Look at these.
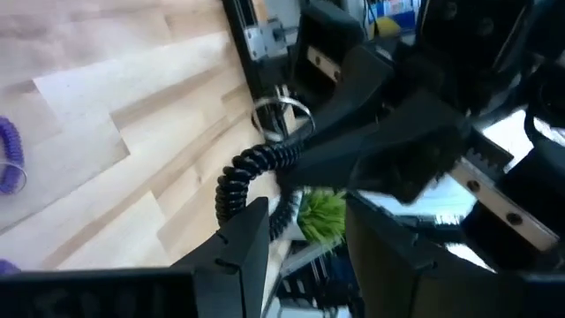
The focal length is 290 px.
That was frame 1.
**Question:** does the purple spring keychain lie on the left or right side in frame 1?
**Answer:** Left.

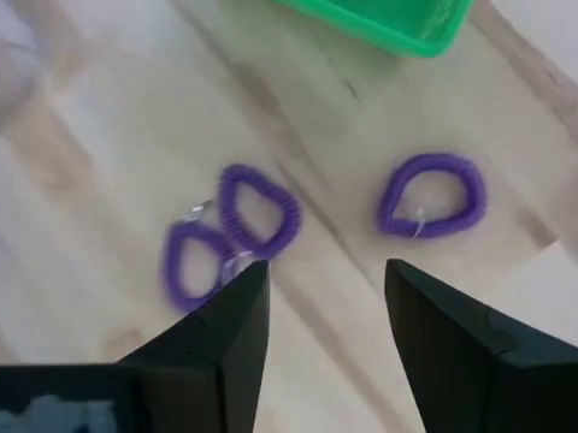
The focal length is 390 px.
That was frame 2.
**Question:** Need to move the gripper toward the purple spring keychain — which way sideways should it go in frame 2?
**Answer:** Right.

